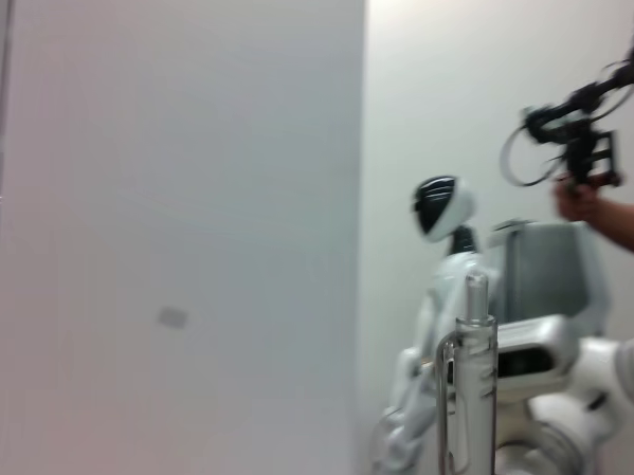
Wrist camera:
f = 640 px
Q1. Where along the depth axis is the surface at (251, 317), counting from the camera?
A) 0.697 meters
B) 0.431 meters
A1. A) 0.697 meters

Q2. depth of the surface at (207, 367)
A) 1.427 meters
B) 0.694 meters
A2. B) 0.694 meters

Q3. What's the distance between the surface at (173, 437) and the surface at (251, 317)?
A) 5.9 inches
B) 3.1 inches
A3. A) 5.9 inches

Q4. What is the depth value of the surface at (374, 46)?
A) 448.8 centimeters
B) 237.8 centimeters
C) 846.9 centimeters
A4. B) 237.8 centimeters

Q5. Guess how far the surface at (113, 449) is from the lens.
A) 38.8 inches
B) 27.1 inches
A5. B) 27.1 inches

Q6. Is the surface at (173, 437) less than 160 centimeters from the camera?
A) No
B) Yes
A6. B) Yes

